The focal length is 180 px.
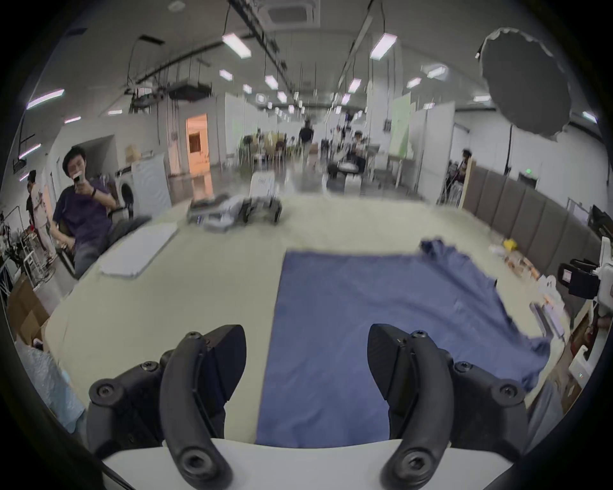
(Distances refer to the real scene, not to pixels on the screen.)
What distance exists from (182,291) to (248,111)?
744.2 cm

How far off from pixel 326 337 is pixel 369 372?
0.093 meters

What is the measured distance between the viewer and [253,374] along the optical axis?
0.717 ft

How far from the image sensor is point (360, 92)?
500.1 centimetres

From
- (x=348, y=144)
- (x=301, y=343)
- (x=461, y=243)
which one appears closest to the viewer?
(x=301, y=343)

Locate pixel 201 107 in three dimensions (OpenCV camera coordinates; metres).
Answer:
(-3.898, -5.103, 4.629)

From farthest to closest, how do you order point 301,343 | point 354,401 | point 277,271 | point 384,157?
point 384,157 → point 277,271 → point 301,343 → point 354,401

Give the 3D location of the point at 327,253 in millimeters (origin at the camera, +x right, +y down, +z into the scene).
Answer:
(57, 21, 503)

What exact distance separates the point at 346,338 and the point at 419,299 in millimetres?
201

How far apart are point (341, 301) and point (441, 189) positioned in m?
2.924

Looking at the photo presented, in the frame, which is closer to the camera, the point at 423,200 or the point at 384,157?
the point at 423,200

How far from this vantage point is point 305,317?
1.036 ft

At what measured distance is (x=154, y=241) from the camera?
1.658 feet

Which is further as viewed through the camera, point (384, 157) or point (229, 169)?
point (229, 169)

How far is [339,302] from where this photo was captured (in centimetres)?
34.9

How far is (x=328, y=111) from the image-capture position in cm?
551.6

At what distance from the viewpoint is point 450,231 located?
0.659 metres

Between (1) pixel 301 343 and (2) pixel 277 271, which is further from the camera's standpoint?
(2) pixel 277 271

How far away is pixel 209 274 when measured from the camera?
0.405 m

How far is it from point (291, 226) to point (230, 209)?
0.241 metres

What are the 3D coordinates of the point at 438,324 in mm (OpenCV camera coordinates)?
(268, 162, 282)

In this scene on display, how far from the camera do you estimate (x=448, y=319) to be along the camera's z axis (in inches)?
11.34

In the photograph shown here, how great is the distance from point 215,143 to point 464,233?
7.300m
